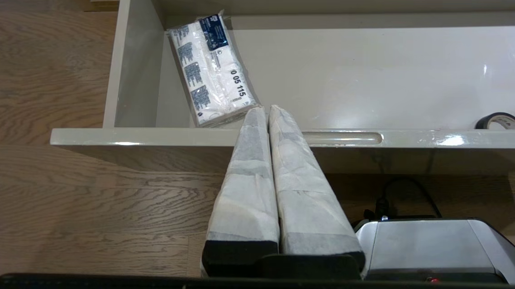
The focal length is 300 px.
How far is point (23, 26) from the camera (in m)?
1.082
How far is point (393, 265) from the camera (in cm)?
58.2
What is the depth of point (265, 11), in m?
0.562
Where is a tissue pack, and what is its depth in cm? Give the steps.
Pixel: (213, 70)
Endpoints: (195, 21), (229, 122)
Apparent size = sqrt((229 - 195)**2 + (122 - 21)**2) = 107 px
Real size ~ 19.5 cm
Depth = focal length * real size / apparent size = 300 * 19.5 / 107 = 54.7 cm
